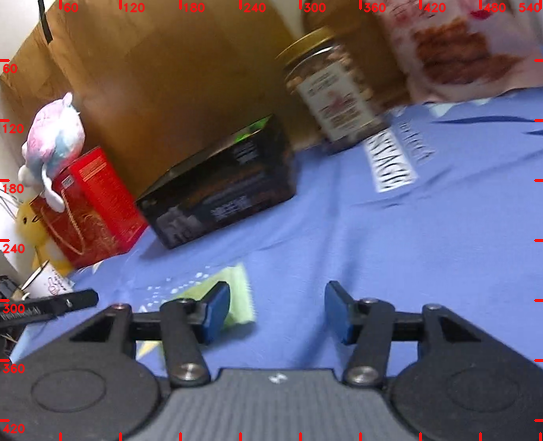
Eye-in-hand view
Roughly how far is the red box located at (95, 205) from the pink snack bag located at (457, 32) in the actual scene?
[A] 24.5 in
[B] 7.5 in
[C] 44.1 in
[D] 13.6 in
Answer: A
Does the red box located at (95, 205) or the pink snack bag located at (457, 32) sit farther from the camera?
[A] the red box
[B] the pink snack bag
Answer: A
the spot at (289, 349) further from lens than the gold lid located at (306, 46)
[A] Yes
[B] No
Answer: B
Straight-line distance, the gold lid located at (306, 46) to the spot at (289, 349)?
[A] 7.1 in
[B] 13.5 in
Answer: B
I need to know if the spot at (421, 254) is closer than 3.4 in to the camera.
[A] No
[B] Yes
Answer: A
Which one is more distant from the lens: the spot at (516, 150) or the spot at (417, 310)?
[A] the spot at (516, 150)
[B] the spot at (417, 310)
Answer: A
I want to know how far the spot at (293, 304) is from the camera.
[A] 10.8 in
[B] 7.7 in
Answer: B
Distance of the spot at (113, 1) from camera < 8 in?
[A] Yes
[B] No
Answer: B
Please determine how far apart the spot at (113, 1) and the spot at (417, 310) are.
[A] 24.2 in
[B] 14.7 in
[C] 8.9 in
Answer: A
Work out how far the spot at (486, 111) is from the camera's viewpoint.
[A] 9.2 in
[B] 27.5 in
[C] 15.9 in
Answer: A
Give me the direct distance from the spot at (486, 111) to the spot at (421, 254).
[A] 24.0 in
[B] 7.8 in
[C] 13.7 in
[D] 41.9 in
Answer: B
